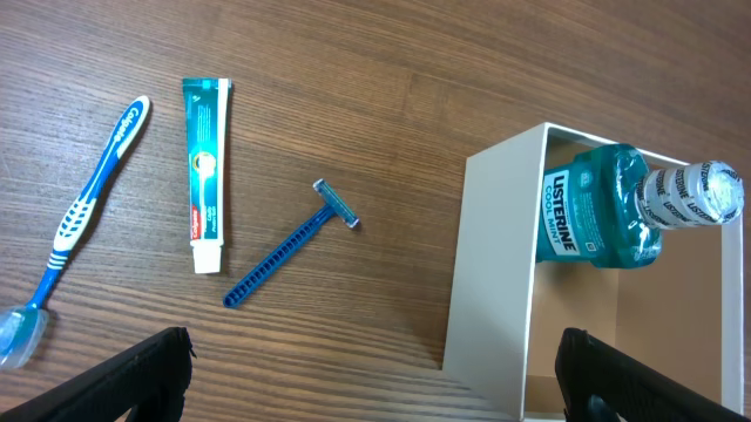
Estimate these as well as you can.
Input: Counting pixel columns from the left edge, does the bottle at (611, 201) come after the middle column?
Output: yes
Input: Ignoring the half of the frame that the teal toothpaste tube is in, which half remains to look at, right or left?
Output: right
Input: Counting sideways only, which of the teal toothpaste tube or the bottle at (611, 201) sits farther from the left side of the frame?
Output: the bottle
